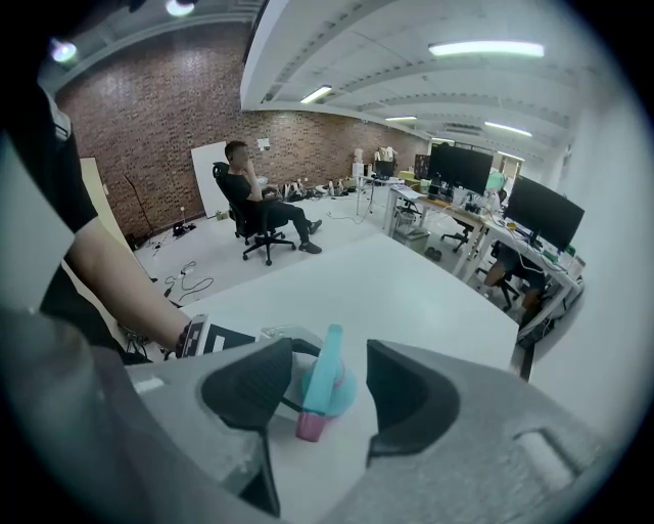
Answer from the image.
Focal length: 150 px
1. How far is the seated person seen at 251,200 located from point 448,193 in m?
1.83 meters
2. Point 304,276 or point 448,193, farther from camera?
point 448,193
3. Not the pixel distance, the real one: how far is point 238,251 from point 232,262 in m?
0.25 meters
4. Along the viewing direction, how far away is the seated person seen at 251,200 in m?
1.24 meters
